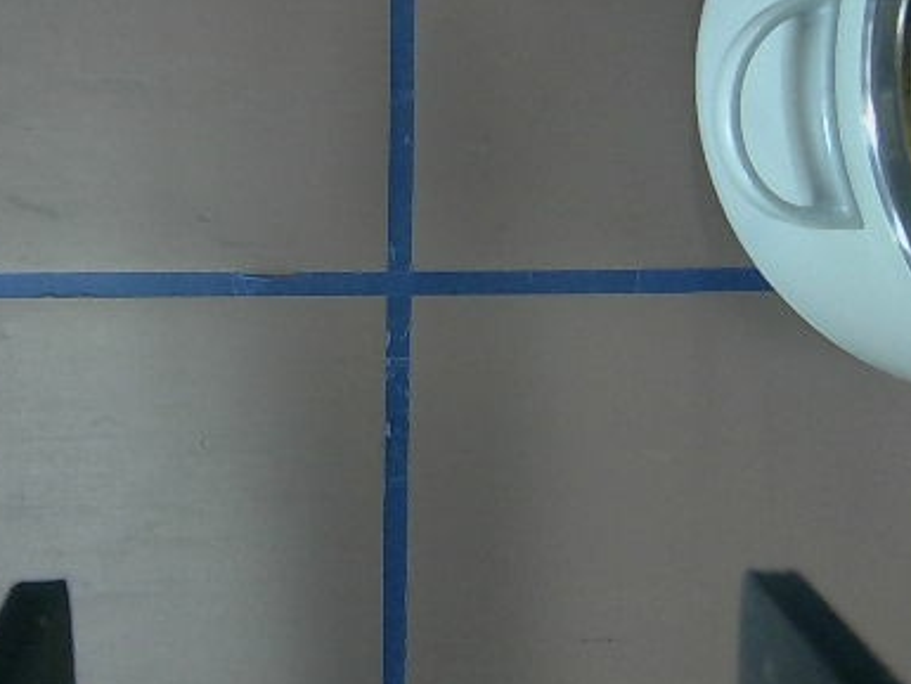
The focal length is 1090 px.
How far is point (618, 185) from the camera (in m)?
0.444
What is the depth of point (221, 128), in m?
0.433
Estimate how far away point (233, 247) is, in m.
0.437
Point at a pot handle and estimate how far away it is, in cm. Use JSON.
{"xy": [812, 8], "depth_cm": 32.3}
